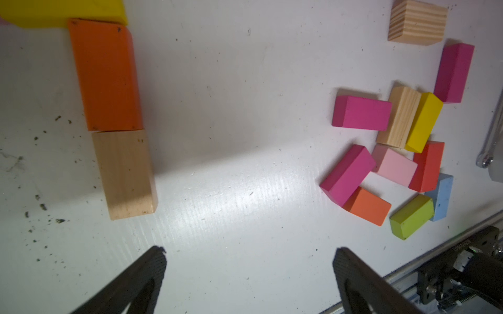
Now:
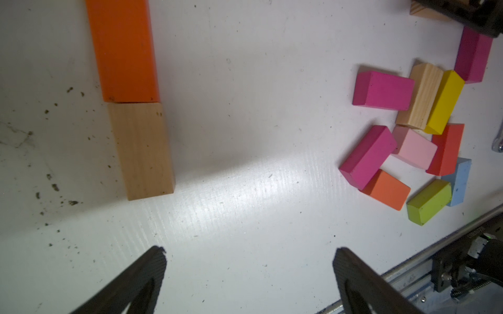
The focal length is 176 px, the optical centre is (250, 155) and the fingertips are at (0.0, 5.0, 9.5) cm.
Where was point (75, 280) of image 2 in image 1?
[62, 293]
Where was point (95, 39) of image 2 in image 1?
[80, 75]
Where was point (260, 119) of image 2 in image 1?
[240, 141]
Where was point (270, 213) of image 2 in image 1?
[251, 228]
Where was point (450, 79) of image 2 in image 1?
[428, 100]
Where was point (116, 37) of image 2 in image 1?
[100, 72]
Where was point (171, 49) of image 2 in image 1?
[154, 79]
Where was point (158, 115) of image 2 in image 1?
[139, 142]
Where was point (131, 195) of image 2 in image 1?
[114, 215]
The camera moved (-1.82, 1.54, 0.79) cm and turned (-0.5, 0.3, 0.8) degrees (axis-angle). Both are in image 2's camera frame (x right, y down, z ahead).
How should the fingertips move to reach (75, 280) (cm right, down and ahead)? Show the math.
In image 1: (62, 293)
Lens distortion: small, but non-square pixels can throw off triangulation
Depth by eye: about 13.0 cm
Right of the camera: about -13.0 cm
Down from the camera: about 8.7 cm
Offset = (right, down, depth) - fingertips = (-13.0, 8.7, 13.0) - (0.0, 5.0, 9.5) = (-13.0, 3.7, 3.5) cm
Between the fingers? no
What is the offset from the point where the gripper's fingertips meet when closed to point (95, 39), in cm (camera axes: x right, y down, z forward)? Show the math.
In image 1: (80, 75)
Lens distortion: small
Corrected for the turn = (80, 75) rotated by (0.5, -0.3, -0.8) degrees = (76, 75)
Shift in y = 75 - 39 = 36 px
Pixels from centre = 75 - 155 = -80 px
Depth = (focal length * move down - pixels from centre * move ahead) / shift = (176 * 1.54 - (-80) * 0.79) / 36 = (271.04 - (-63.2)) / 36 = 334.24 / 36 = 9.3 cm
Right of the camera: about -8.2 cm
Down from the camera: about -5.8 cm
Offset = (right, down, depth) - fingertips = (-8.2, -5.8, 9.3) - (0.0, 5.0, 9.5) = (-8.2, -10.8, -0.2) cm
Between the fingers? no
